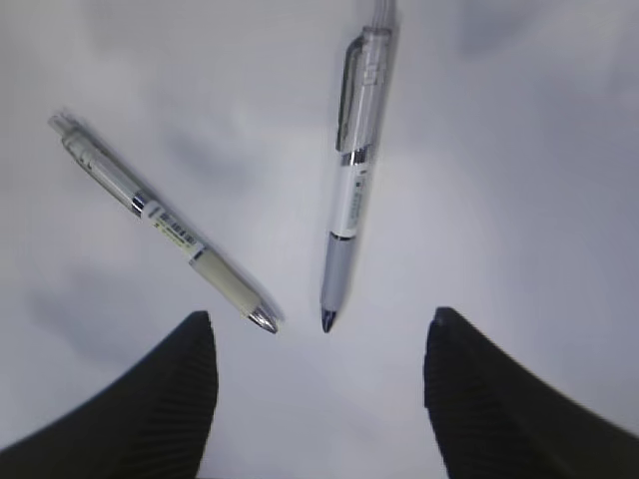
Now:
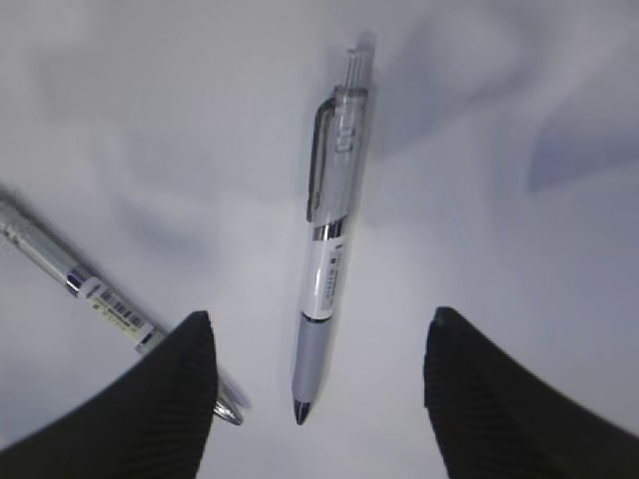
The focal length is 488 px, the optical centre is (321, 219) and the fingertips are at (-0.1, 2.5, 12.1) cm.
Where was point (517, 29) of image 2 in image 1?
out of view
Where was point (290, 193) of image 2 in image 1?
[322, 124]
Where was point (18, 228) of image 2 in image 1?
[91, 155]
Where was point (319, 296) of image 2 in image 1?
[345, 216]
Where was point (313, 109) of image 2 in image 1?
[343, 47]
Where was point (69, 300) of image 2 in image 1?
[133, 219]
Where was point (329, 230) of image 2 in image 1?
[355, 156]
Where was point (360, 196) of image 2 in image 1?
[383, 126]
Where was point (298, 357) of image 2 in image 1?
[326, 270]
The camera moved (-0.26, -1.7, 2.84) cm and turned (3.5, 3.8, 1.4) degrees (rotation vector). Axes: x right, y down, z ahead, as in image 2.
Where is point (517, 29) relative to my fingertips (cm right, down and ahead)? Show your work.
Match in image 1: out of view, so can't triangulate
Estimated depth: about 13.9 cm
Right of the camera = (x - centre x) * depth / focal length = (517 - 321) * 13.9 / 488 = 5.6 cm
Down from the camera = (y - centre y) * depth / focal length = (29 - 219) * 13.9 / 488 = -5.4 cm
Offset = (right, down, depth) - fingertips = (5.6, -5.4, 13.9) - (-0.1, 2.5, 12.1) = (5.7, -7.9, 1.8) cm
If I closed now, would that point be between the fingertips? no
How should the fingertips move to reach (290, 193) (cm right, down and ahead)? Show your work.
Match in image 1: (322, 124)
Lens distortion: small
With the camera's turn undone = (322, 124) rotated by (-3.5, -3.8, -1.4) degrees = (288, 155)
Disparity in y = 155 - 193 = -38 px
Pixels from centre = 155 - 219 = -64 px
Depth = (focal length * move down - pixels from centre * move ahead) / disparity = (488 * (-1.7) - (-64) * 2.84) / (-38) = (-829.6 - (-181.76)) / (-38) = -647.84 / (-38) = 17.0 cm
Right of the camera = (x - centre x) * depth / focal length = (290 - 321) * 17.0 / 488 = -1.1 cm
Down from the camera = (y - centre y) * depth / focal length = (193 - 219) * 17.0 / 488 = -0.9 cm
Offset = (right, down, depth) - fingertips = (-1.1, -0.9, 17.0) - (-0.1, 2.5, 12.1) = (-1.0, -3.4, 4.9) cm
If I closed now, would that point be between the fingertips? no
